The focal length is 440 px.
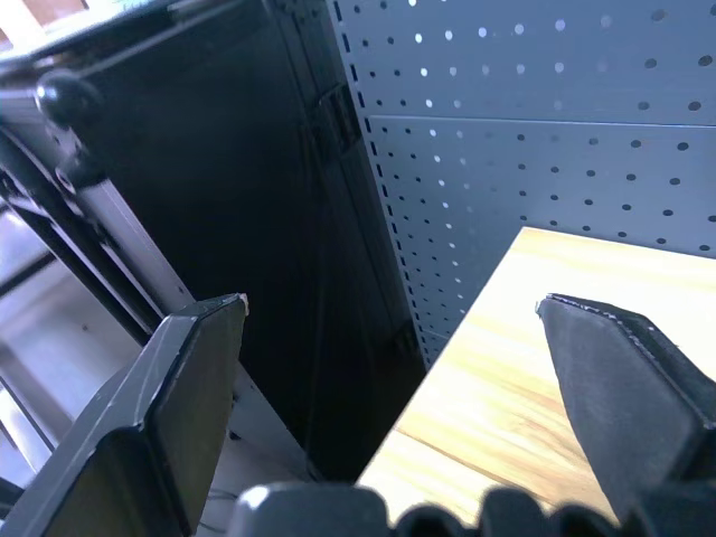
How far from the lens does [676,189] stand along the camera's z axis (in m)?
0.320

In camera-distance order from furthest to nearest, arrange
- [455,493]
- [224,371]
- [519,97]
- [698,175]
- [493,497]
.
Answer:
[519,97] > [698,175] > [455,493] > [224,371] > [493,497]

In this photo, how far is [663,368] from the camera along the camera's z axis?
0.222 ft

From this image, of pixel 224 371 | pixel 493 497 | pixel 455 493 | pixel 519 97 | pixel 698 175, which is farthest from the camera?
pixel 519 97

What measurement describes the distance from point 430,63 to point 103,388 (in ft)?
1.290

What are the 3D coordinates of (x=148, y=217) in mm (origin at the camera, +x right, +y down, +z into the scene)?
(-193, -49, 404)

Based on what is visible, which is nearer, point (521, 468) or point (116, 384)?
point (116, 384)

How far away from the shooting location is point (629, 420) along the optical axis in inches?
2.89

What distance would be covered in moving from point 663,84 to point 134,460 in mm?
354

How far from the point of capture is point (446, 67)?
0.380 meters

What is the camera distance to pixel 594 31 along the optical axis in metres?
0.289

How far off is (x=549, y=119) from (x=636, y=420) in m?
0.332

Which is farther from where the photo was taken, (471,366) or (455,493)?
(471,366)

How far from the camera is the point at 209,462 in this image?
7.9 cm

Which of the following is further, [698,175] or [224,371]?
[698,175]

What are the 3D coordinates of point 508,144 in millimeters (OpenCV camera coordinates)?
(133, -112, 390)

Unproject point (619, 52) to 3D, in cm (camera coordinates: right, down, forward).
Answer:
(17.3, -14.5, 28.8)

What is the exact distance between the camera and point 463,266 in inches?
21.61

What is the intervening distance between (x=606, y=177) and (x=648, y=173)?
29 millimetres

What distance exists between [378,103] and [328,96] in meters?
0.094

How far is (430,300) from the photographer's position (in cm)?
65.7

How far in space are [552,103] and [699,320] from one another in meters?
0.188

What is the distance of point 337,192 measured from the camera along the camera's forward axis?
0.596 metres
